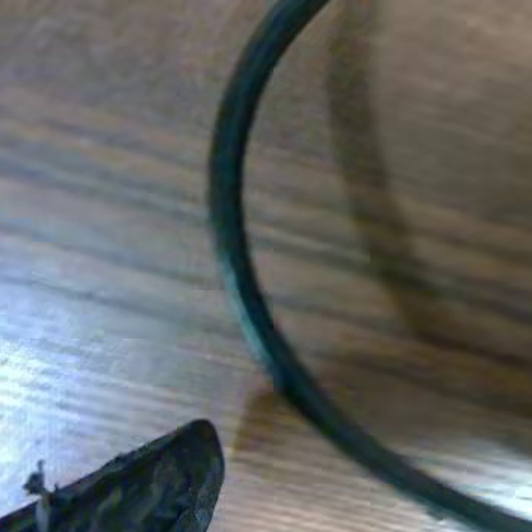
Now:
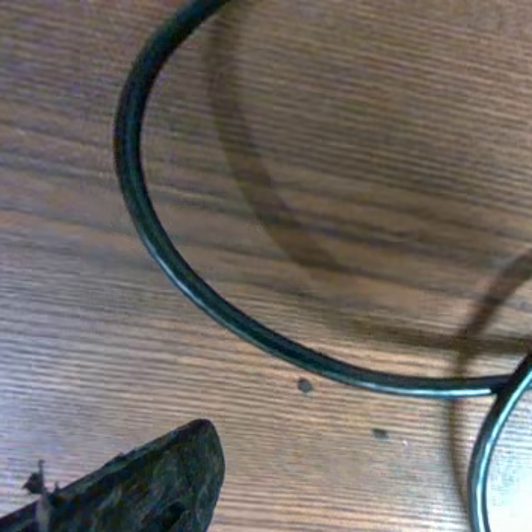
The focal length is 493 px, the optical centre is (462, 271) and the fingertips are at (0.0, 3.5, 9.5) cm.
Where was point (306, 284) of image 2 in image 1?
[448, 377]
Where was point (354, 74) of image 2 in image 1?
out of view
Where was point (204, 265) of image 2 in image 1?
[307, 339]
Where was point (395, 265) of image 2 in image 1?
out of view
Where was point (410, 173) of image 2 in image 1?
out of view
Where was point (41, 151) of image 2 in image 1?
[112, 173]
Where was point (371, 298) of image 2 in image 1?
out of view
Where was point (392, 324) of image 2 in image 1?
out of view
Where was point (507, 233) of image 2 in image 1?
out of view
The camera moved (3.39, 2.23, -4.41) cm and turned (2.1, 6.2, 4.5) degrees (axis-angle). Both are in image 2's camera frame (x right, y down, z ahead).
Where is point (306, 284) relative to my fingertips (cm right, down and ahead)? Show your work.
Same point in image 1: (448, 377)
Lens distortion: small
Without the rotation = (448, 377) rotated by (-2.1, -6.2, -4.5) degrees = (403, 400)
Shift in y = 400 - 284 = 116 px
Pixels from centre = 400 - 271 = 129 px
Depth = (focal length * move down - pixels from centre * move ahead) / shift = (493 * 2.23 - 129 * (-4.41)) / 116 = (1099.39 - (-568.89)) / 116 = 1668.28 / 116 = 14.4 cm
Right of the camera = (x - centre x) * depth / focal length = (306 - 462) * 14.4 / 493 = -4.6 cm
Down from the camera = (y - centre y) * depth / focal length = (284 - 271) * 14.4 / 493 = 0.4 cm
Offset = (right, down, depth) - fingertips = (-4.6, 0.4, 14.4) - (0.0, 3.5, 9.5) = (-4.6, -3.1, 4.9) cm
Between the fingers? no
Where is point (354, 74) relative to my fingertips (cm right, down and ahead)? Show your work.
Same point in image 1: out of view, so can't triangulate
Estimated depth ≈ 14.5 cm
Right of the camera = (x - centre x) * depth / focal length = (354 - 462) * 14.5 / 493 = -3.2 cm
Down from the camera = (y - centre y) * depth / focal length = (74 - 271) * 14.5 / 493 = -5.8 cm
Offset = (right, down, depth) - fingertips = (-3.2, -5.8, 14.5) - (0.0, 3.5, 9.5) = (-3.2, -9.3, 5.0) cm
Between the fingers? no
